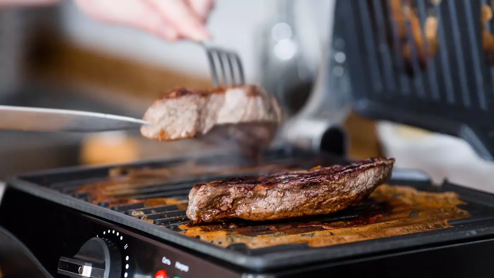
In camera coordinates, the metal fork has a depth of 0.608 metres.
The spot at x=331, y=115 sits 0.760 metres from the camera.
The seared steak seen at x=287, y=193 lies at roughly 0.453 metres from the camera.
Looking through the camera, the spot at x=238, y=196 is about 0.454 metres away.
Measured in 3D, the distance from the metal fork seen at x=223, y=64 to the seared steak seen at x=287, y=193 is 0.185 metres.
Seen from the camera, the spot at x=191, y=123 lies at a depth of 0.534 metres.
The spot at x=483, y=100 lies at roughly 0.589 metres from the camera.
